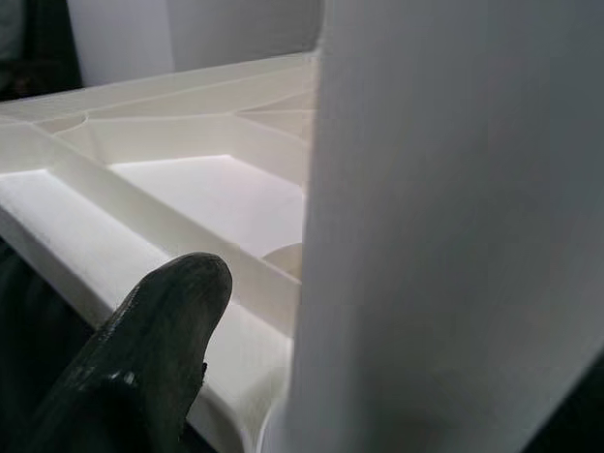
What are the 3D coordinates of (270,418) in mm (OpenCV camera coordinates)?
(-8, 47, 96)

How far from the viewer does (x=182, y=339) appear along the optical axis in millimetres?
73

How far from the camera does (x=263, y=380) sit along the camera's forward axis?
111mm

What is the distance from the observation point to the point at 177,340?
7.1 centimetres

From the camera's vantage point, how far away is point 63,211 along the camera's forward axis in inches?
8.20

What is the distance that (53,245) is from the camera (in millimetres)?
183

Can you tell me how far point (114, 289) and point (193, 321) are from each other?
3.95 inches

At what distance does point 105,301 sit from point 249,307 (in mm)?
62

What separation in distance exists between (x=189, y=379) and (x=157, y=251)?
113mm

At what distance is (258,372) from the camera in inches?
4.51

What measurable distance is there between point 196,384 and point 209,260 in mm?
27

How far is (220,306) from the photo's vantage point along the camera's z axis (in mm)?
93

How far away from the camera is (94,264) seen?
0.17 m

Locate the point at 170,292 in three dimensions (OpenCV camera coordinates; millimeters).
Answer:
(-24, 12, 72)
